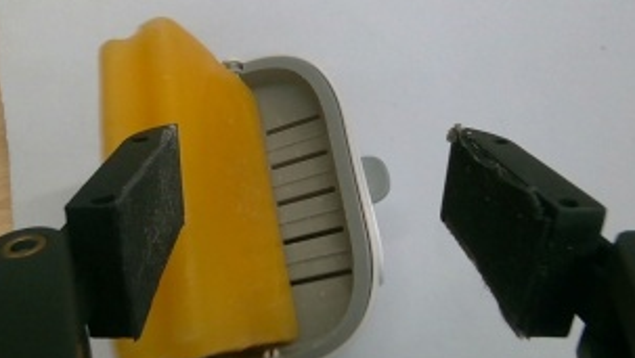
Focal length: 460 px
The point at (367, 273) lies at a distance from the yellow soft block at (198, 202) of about 0.075 m.
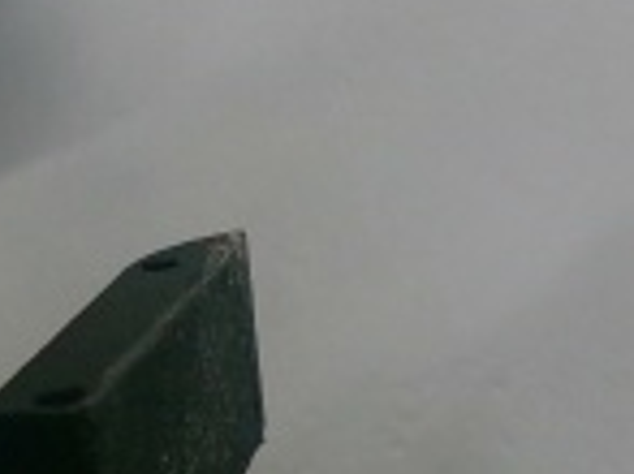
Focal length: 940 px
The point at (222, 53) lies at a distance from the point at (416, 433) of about 0.083 m.
